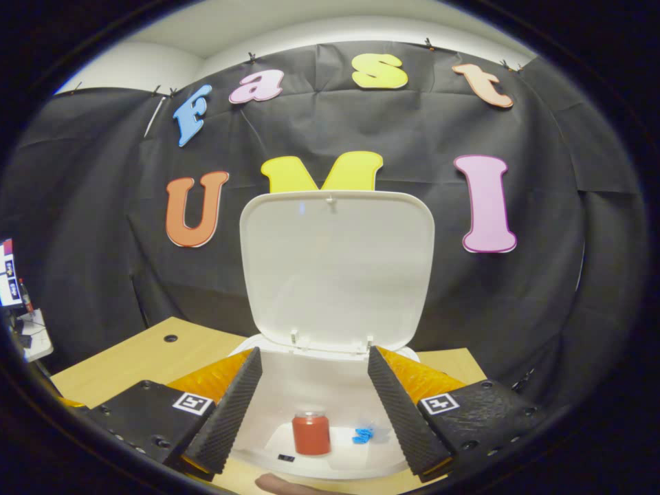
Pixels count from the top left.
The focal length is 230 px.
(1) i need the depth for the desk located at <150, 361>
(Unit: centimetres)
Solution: Maybe 41.1 centimetres.
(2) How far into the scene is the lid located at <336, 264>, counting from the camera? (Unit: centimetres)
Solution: Roughly 21.2 centimetres.
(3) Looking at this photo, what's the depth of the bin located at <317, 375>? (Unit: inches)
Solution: Roughly 9.0 inches.
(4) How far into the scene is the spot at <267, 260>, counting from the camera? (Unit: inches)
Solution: Roughly 8.6 inches.
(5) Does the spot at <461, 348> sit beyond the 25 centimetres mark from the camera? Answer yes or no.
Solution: yes
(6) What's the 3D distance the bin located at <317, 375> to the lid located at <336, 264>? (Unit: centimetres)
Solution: ~16.3 centimetres
